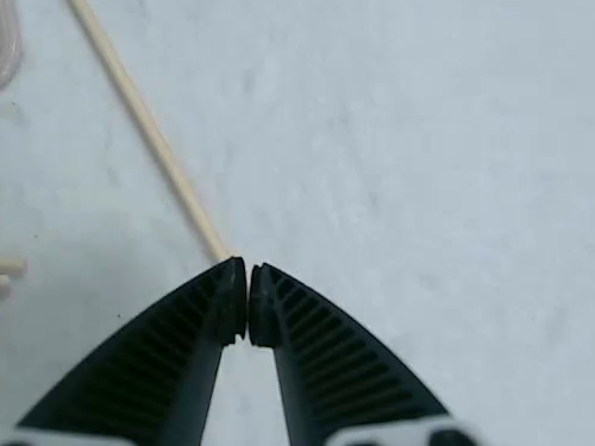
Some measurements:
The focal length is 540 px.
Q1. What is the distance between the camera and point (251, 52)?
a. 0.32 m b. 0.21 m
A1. b. 0.21 m

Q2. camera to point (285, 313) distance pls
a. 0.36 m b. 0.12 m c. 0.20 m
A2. b. 0.12 m

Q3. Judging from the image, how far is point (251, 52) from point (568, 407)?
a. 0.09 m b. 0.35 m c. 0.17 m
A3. c. 0.17 m

